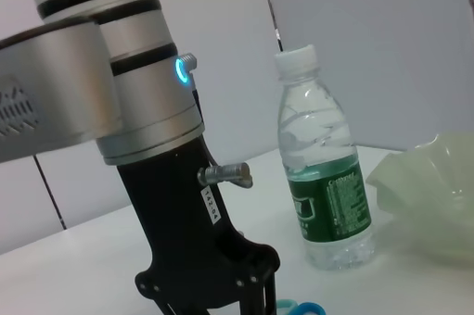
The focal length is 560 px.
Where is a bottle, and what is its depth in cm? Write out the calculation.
Location: (317, 149)
Edges: (292, 51), (348, 267)
Span in the image = √((348 − 292)² + (267 − 51)²) = 223 px
Physical span ≈ 17.4 cm
Depth = focal length × physical span ÷ span in the image = 560 × 17.4 ÷ 223 = 43.7 cm
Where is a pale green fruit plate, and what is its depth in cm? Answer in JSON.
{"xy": [443, 188], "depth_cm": 51.5}
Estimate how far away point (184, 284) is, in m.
0.302
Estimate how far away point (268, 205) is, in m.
0.661
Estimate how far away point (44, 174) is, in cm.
78.3
